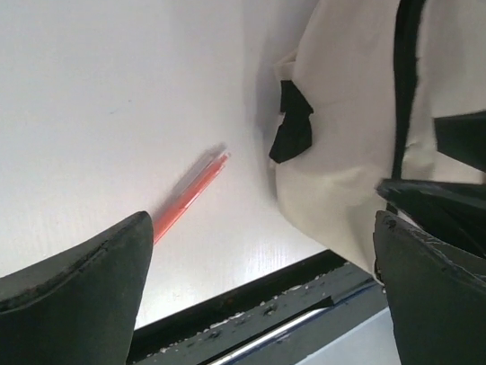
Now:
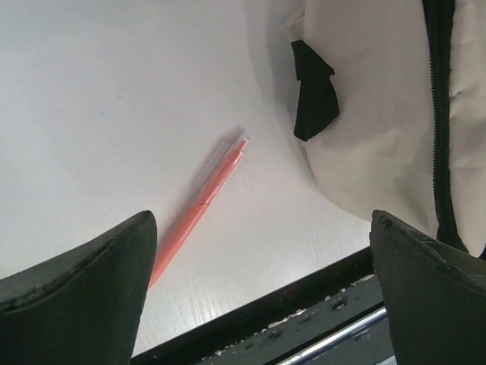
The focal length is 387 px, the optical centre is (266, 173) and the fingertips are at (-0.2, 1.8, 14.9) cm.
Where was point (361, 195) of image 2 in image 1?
[314, 216]
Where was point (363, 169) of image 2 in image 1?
[324, 194]
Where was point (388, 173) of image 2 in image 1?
[342, 201]
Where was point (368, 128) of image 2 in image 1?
[336, 161]
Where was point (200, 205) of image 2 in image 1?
[179, 208]
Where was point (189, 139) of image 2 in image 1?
[181, 148]
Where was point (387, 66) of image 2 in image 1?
[359, 116]
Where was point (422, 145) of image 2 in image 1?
[380, 181]
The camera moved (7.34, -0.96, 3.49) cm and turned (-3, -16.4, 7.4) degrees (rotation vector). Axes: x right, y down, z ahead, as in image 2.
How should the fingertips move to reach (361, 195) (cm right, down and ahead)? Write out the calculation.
Same point in image 1: (314, 216)
Lens distortion: small
Corrected for the turn = (314, 216) rotated by (3, 16.4, -7.4) degrees = (438, 184)
Disparity in x = 438 - 361 = 77 px
Pixels from centre = 438 - 266 = 172 px
Depth = (focal length * move right - pixels from centre * move ahead) / disparity = (387 * 7.34 - 172 * 3.49) / 77 = (2840.58 - 600.28) / 77 = 2240.3 / 77 = 29.1 cm
Right of the camera = (x - centre x) * depth / focal length = (361 - 266) * 29.1 / 387 = 7.1 cm
Down from the camera = (y - centre y) * depth / focal length = (195 - 173) * 29.1 / 387 = 1.7 cm
From the fingertips = (right, down, depth) - fingertips = (7.1, 1.7, 29.1) - (-0.2, 1.8, 14.9) = (7.3, -0.1, 14.2) cm
Between the fingers? no
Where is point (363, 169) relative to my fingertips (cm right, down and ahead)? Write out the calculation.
Same point in image 1: (324, 194)
Lens distortion: small
Corrected for the turn = (324, 194) rotated by (3, 16.4, -7.4) degrees = (447, 159)
Disparity in x = 447 - 363 = 84 px
Pixels from centre = 447 - 266 = 181 px
Depth = (focal length * move right - pixels from centre * move ahead) / disparity = (387 * 7.34 - 181 * 3.49) / 84 = (2840.58 - 631.69) / 84 = 2208.89 / 84 = 26.3 cm
Right of the camera = (x - centre x) * depth / focal length = (363 - 266) * 26.3 / 387 = 6.6 cm
Down from the camera = (y - centre y) * depth / focal length = (169 - 173) * 26.3 / 387 = -0.3 cm
From the fingertips = (right, down, depth) - fingertips = (6.6, -0.3, 26.3) - (-0.2, 1.8, 14.9) = (6.8, -2.1, 11.4) cm
Between the fingers? no
